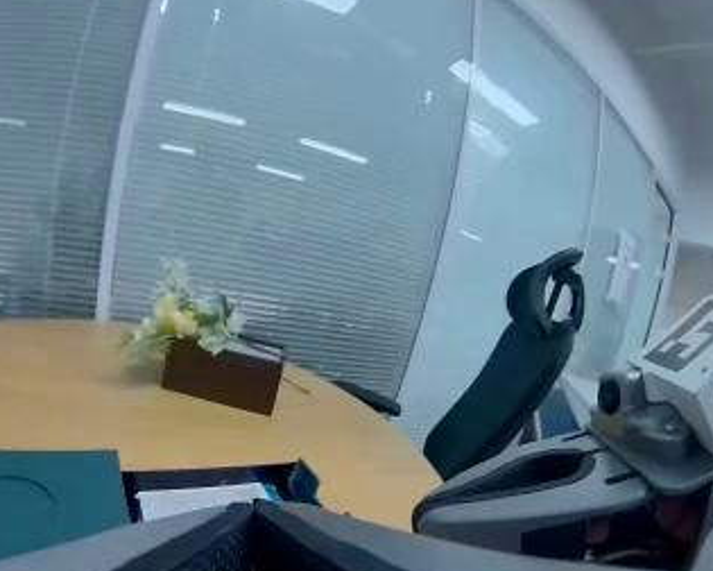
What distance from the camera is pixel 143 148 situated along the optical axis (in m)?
0.763

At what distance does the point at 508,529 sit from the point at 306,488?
0.256 metres

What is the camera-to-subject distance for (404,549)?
72 mm

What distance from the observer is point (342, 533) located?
0.079 metres

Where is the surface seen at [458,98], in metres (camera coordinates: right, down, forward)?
(0.401, -0.681, 1.260)

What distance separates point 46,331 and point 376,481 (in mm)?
724

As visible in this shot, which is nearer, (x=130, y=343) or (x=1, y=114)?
(x=130, y=343)

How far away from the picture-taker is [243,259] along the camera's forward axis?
947 mm

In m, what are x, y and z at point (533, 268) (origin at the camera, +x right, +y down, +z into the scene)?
(0.346, -0.038, 0.689)

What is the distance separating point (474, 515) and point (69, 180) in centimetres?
101.5

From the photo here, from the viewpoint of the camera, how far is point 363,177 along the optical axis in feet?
3.624

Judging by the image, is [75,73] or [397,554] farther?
[75,73]

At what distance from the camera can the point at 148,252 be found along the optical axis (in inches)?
31.69

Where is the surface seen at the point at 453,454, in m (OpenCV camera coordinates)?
(0.207, 0.323, 0.653)

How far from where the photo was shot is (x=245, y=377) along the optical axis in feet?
1.676

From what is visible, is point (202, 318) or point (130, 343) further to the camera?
point (202, 318)

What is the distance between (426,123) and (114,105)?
3.221 feet

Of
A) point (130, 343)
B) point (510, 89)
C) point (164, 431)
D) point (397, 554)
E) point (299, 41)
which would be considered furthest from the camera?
point (510, 89)

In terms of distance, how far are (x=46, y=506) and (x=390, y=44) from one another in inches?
54.80

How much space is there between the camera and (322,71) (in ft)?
3.233

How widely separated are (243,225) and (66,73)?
65.0 cm

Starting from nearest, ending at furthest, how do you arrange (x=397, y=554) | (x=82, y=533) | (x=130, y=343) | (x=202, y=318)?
(x=397, y=554)
(x=82, y=533)
(x=130, y=343)
(x=202, y=318)

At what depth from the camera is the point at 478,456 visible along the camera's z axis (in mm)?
555
